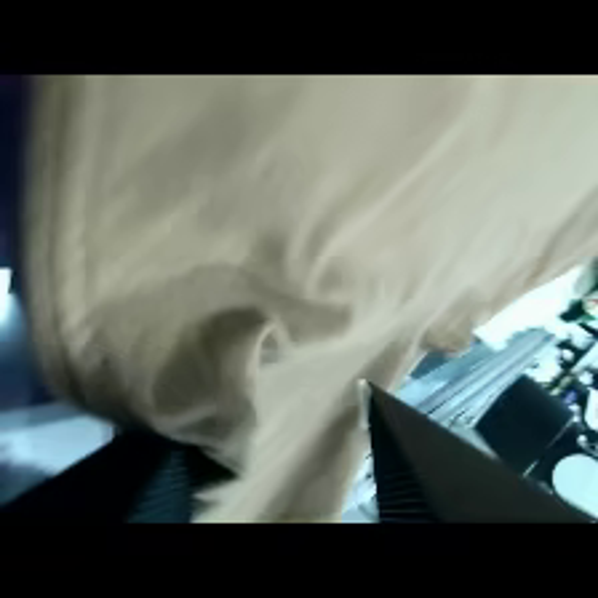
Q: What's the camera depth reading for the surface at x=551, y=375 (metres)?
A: 0.725 m.
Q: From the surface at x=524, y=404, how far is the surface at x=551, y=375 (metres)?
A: 0.071 m.
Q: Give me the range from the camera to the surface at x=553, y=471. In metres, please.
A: 0.666 m.
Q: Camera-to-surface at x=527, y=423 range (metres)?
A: 0.675 m.
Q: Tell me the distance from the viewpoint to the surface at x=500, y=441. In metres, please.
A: 0.685 m.
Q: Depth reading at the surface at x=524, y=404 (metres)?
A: 0.679 m.
